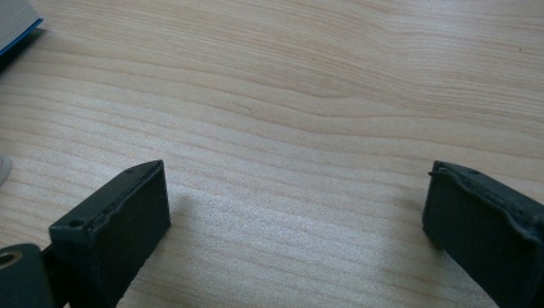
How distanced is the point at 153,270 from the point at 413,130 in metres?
0.11

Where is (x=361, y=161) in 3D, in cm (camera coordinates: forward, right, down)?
(10.8, 3.5, 0.3)

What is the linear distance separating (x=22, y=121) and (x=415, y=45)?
0.18 meters

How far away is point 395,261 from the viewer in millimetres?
91

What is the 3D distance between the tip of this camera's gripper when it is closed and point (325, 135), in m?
0.02

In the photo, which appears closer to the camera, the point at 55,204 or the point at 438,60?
the point at 55,204

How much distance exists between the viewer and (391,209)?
99 millimetres

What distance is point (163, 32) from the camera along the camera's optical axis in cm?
14.0

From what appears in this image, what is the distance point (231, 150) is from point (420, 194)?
7.3 centimetres

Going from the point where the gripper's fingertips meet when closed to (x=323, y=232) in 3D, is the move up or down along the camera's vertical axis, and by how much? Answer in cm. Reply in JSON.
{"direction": "down", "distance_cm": 2.1}

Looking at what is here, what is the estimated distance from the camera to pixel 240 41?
137mm

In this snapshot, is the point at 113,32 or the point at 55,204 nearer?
the point at 55,204

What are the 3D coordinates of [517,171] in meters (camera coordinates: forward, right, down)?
(0.106, 0.095, 0.007)

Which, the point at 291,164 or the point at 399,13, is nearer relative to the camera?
the point at 291,164

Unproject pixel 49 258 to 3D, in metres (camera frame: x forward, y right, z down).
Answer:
(0.056, -0.045, 0.021)

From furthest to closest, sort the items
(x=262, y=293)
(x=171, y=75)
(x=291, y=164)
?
(x=171, y=75) → (x=291, y=164) → (x=262, y=293)

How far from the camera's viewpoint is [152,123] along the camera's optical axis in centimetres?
11.6

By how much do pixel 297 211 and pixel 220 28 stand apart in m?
0.10

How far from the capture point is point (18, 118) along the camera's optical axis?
117 mm

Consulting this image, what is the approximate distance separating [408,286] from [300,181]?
0.05 m

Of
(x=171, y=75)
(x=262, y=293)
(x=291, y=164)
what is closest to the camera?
(x=262, y=293)

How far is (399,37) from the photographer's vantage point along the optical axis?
0.456 feet

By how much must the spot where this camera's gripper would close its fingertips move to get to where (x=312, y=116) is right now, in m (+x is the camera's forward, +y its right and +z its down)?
(0.005, 0.008, -0.022)

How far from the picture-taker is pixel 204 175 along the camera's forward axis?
10.5cm

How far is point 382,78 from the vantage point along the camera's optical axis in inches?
4.98

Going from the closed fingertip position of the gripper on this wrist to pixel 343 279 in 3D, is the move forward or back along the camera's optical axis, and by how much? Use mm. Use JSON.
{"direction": "back", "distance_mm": 23}
